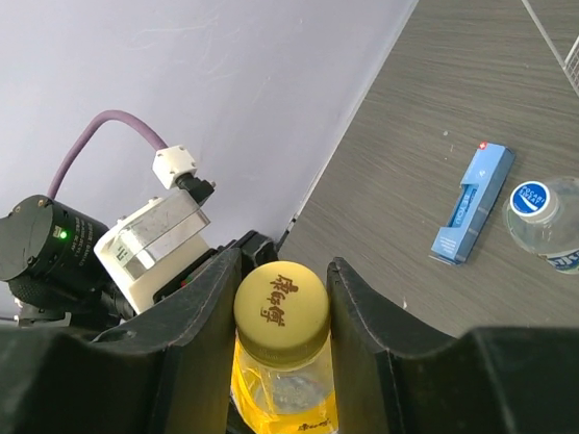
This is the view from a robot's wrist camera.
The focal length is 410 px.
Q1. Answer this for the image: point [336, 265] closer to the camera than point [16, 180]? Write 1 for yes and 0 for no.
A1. 1

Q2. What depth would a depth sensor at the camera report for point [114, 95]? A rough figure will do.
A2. 656 millimeters

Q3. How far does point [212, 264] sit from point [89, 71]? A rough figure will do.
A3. 622 millimeters

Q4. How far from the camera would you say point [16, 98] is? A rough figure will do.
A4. 597 millimeters

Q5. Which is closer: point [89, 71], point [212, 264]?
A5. point [212, 264]

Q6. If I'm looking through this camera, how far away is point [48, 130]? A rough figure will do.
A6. 636 millimeters

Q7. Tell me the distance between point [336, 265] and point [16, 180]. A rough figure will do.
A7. 688 millimeters

